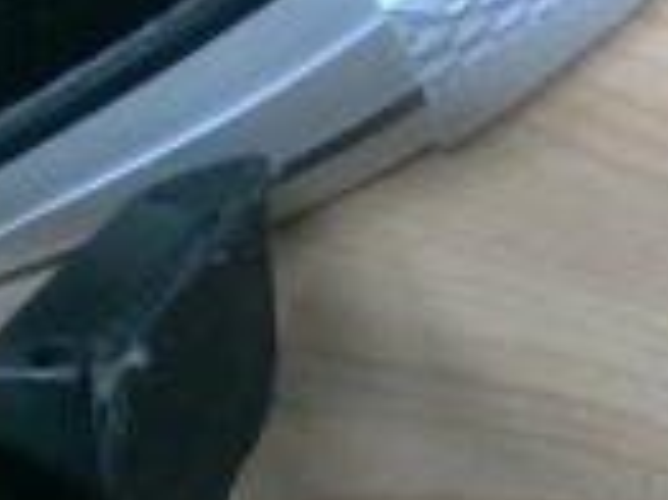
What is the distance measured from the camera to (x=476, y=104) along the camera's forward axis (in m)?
0.133

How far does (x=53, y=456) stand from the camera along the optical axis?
7.2 cm

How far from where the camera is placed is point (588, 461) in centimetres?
13.2

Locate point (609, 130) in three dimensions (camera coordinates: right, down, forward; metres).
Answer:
(0.036, -0.015, 0.139)

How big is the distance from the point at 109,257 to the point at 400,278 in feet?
0.206

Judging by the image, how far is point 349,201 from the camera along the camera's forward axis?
5.82 inches

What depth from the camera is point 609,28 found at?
139 mm

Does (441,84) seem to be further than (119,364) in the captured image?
Yes

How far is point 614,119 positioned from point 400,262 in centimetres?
3.3

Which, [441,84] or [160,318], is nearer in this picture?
[160,318]

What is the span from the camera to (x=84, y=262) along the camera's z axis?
0.084 m

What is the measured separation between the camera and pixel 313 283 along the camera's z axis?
0.481 ft

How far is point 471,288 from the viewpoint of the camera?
0.457ft

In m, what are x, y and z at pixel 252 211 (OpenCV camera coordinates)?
(-0.006, -0.003, 0.096)

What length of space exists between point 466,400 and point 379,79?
0.042 metres

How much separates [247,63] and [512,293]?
0.046 m

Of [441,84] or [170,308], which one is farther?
[441,84]

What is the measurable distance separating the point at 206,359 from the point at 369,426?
0.058 m

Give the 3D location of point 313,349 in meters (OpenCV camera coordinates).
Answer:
(-0.002, 0.013, 0.145)

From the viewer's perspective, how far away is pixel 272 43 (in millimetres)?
115
